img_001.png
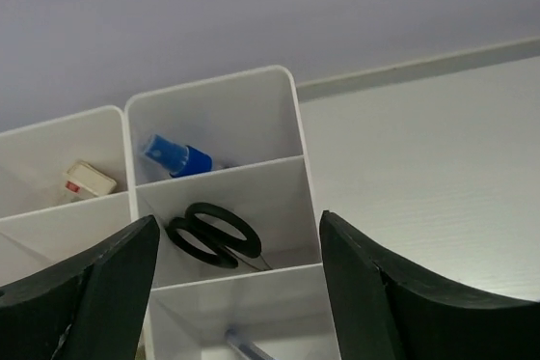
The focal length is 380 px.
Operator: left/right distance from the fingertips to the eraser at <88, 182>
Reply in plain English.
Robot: Just about 10.1 centimeters left.
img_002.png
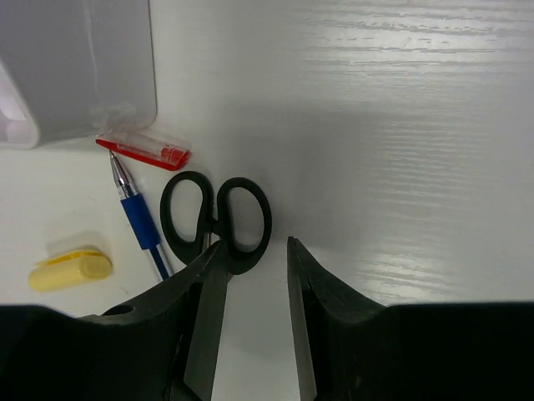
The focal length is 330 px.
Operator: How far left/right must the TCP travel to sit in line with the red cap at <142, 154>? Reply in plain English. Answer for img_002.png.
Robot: Approximately 5.8 centimeters left.
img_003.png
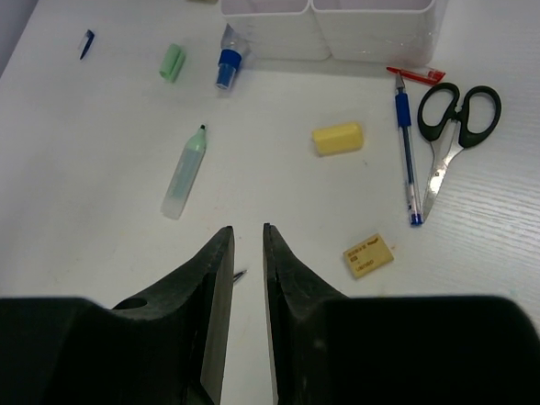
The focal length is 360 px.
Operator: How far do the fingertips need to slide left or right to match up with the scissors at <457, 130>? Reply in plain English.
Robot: Looks like 16.1 centimeters right.
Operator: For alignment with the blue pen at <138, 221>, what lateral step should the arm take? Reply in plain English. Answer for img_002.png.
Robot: Estimate: 6.3 centimeters left.
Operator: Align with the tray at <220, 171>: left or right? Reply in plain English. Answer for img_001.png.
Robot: From what I can see, left.
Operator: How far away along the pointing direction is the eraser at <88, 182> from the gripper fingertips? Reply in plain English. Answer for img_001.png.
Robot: 7.5 centimeters or so.
